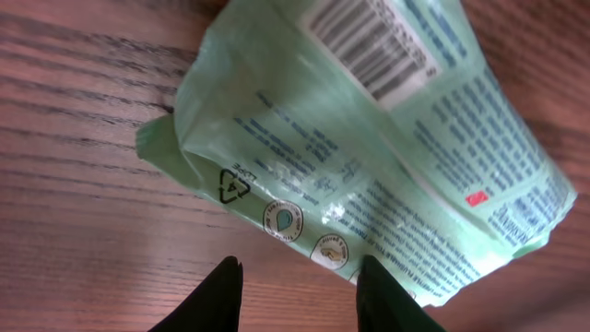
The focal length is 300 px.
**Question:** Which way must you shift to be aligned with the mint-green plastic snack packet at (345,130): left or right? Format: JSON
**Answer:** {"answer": "right"}

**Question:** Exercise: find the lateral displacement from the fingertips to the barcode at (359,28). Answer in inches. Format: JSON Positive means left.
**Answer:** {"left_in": -0.5}

